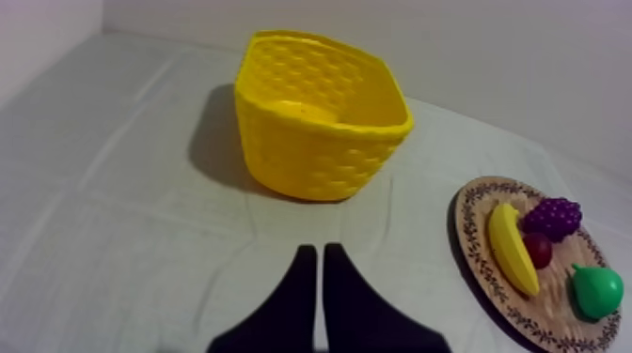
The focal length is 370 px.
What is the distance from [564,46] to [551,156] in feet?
0.84

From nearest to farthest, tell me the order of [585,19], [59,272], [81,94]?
[59,272], [81,94], [585,19]

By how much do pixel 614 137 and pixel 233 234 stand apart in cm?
97.8

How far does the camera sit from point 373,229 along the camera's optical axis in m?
0.41

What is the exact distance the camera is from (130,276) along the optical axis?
10.95 inches

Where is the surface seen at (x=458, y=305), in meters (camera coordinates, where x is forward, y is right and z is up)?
(0.348, 0.151, -0.134)

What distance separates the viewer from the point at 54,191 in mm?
314

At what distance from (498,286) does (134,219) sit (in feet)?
1.31

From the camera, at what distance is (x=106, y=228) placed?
30.6cm

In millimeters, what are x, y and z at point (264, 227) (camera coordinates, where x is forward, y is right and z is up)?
(365, -52, -49)

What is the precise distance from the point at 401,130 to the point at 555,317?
0.31 meters

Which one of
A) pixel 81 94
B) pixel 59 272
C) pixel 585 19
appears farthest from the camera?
pixel 585 19

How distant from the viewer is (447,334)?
31.6 centimetres

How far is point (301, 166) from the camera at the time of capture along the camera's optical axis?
353 millimetres

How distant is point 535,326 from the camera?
1.104 ft

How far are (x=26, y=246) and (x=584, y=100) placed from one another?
1.03m

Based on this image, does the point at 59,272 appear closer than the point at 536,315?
Yes

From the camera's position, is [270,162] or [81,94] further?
[81,94]

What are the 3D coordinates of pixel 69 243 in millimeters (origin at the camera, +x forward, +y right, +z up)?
(279, -230, -60)

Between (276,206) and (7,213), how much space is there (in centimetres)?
29.9

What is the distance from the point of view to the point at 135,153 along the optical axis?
39.0cm

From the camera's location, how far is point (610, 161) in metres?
0.78
